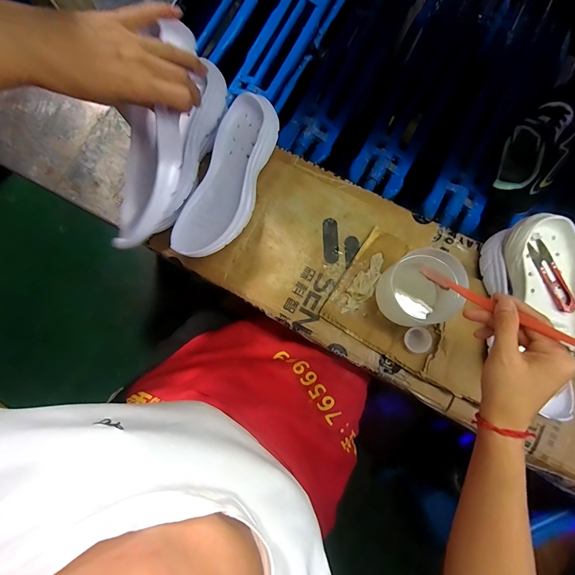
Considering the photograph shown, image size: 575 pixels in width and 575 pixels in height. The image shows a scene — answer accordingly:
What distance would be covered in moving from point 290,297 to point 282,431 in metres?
0.19

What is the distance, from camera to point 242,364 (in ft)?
1.63

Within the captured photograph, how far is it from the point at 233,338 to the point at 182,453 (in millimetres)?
298

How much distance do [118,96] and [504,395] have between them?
43.7cm

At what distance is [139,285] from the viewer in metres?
1.26

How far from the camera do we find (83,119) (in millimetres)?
533

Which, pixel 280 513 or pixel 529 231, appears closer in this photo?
pixel 280 513

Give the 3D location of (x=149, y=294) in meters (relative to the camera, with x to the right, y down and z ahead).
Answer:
(-0.573, 0.027, 1.287)

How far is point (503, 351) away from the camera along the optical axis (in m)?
0.29

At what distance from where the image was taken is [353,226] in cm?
48.2

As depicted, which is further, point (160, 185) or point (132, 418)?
point (160, 185)

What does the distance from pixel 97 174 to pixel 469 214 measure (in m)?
0.63

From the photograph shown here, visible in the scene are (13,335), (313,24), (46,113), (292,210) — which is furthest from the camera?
(13,335)

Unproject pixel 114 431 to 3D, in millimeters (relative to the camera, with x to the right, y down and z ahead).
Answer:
(-117, 98, 211)

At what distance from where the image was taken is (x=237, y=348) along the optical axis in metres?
0.51

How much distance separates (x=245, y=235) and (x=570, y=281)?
1.457 feet

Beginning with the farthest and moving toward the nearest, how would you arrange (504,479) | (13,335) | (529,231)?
1. (13,335)
2. (529,231)
3. (504,479)

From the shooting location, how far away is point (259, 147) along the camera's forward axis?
43.1cm

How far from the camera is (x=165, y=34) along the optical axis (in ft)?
1.01

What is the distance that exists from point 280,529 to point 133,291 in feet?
3.97

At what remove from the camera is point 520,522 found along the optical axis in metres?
0.28

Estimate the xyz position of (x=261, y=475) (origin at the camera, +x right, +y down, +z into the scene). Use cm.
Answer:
(-2.2, 16.0, 26.3)

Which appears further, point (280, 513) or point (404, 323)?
point (404, 323)
